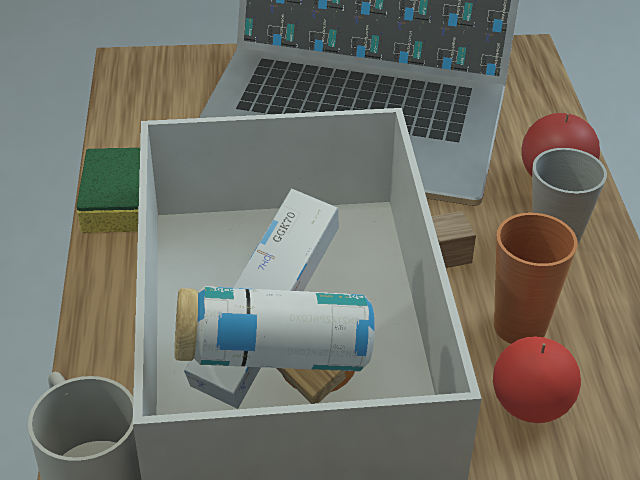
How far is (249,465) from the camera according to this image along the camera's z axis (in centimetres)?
85.8

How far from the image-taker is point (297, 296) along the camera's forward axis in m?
0.87

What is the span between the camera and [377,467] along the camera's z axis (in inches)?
34.51

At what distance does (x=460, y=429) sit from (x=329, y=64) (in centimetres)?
63.7

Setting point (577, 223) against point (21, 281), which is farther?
point (21, 281)

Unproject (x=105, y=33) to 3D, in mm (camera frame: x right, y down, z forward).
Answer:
(-593, -571, 3062)

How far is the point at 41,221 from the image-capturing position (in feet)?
8.10

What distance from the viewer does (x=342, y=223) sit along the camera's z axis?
45.64 inches

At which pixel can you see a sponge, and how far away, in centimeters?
(109, 190), 114.2 centimeters

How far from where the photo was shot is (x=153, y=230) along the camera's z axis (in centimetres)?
107.5

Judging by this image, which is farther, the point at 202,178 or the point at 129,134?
the point at 129,134

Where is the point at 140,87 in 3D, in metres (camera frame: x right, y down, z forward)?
(-0.219, -0.186, 1.348)

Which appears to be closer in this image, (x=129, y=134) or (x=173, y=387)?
(x=173, y=387)

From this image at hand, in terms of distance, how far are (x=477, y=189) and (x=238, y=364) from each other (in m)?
0.43

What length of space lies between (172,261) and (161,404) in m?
0.18

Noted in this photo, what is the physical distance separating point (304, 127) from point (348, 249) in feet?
0.43

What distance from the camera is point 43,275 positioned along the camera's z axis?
2.34 metres

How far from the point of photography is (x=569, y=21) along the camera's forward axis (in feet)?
10.30
